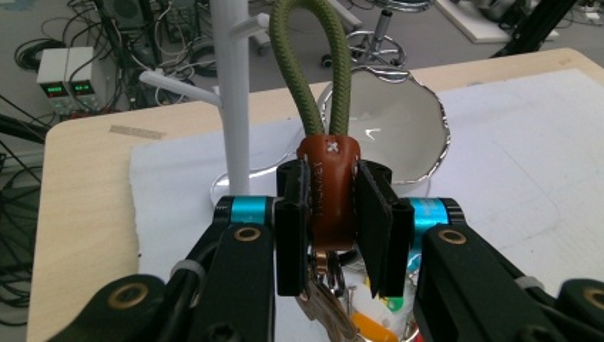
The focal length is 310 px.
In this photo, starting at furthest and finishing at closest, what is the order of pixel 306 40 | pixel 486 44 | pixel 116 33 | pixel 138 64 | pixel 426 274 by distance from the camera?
pixel 486 44 > pixel 306 40 > pixel 138 64 > pixel 116 33 > pixel 426 274

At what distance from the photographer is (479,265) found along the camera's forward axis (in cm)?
6.1

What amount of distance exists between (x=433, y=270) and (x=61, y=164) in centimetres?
40.9

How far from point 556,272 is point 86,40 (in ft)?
6.158

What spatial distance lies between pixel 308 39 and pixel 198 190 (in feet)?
5.173

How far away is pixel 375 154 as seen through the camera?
353 mm

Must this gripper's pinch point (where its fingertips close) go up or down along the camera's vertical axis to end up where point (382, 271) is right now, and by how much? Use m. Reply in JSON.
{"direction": "down", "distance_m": 0.018}

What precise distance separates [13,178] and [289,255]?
1.259 metres

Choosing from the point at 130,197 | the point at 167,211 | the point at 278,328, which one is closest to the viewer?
the point at 278,328

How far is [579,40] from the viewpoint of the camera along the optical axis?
2.099 meters

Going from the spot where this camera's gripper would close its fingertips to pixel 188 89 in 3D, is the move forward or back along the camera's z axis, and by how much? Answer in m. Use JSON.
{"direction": "forward", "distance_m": 0.085}

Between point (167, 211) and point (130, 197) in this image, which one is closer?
point (167, 211)

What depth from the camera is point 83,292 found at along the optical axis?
271 mm

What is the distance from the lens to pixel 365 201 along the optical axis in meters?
0.090

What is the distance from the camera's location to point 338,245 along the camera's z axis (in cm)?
9.7

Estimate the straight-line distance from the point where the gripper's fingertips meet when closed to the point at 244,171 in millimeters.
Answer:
174

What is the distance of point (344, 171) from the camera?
9.9 centimetres

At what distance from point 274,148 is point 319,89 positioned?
15.7cm

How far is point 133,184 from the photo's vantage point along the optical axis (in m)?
0.319

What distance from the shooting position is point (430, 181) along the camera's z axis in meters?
0.366

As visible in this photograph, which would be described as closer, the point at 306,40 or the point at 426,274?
the point at 426,274

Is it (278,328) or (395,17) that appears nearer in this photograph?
(278,328)

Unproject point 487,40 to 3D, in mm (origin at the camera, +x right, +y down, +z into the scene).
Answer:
(1181, -830, 1952)

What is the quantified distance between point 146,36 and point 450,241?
1523 mm

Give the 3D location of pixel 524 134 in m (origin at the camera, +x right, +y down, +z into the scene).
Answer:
(0.330, -0.054, 0.454)

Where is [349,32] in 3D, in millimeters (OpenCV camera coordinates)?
(271, -795, 1763)

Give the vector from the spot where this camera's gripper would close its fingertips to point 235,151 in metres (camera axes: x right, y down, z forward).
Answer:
(-0.064, -0.023, 0.139)
